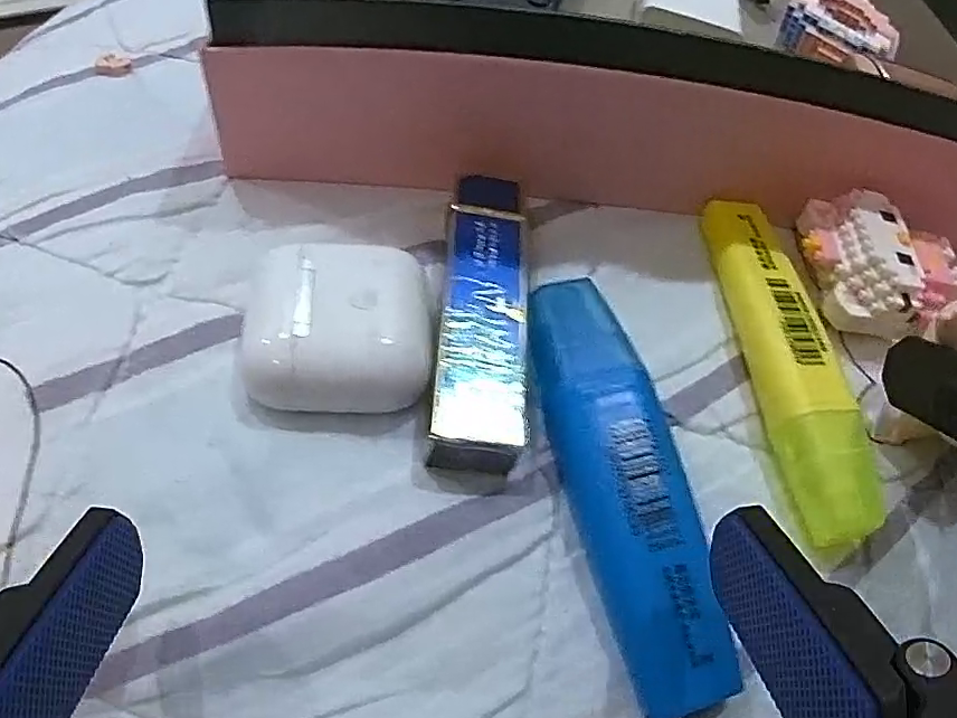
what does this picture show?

it shows a gripper's view of some small items, like highlighters and an earbud case, on a striped white cloth in front of a pink box.

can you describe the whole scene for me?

a few small items are laid out on a white cloth with purple stripes, including a white earbud case, a shiny blue and silver box, and two highlighters. a pink box with a dark top edge runs behind them, and a little figure made of tiny blocks sits on the right. the gripper's dark fingers with blue pads show at the bottom corners.

How broad is the blue foil box at [481, 328]? Roughly is fine. Write numbers in words.

Two centimetres.

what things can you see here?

there's a white earbud case, a shiny blue and silver box, a blue highlighter, a yellow highlighter, a small block figure and a pink box.

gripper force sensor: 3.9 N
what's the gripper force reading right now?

the gripper force reads 3.9 N.

